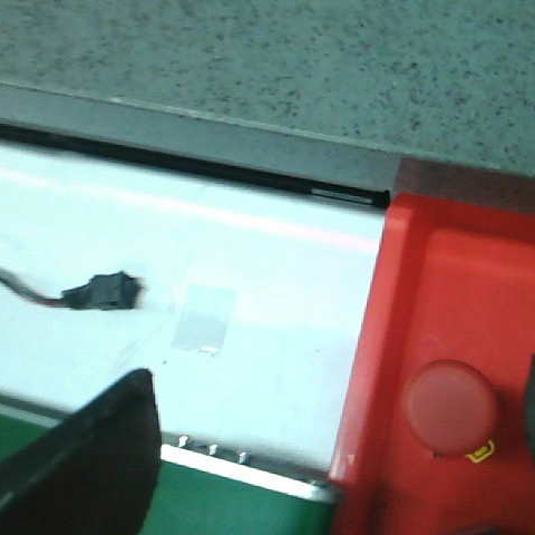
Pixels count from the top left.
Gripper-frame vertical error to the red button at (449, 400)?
down 6.0 cm

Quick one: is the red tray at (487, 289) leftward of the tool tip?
nope

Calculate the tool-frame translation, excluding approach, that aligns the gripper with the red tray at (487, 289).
right 8.0 cm / down 5.5 cm

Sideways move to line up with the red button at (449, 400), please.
right 4.1 cm

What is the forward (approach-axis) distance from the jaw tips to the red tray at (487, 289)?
around 18.5 cm

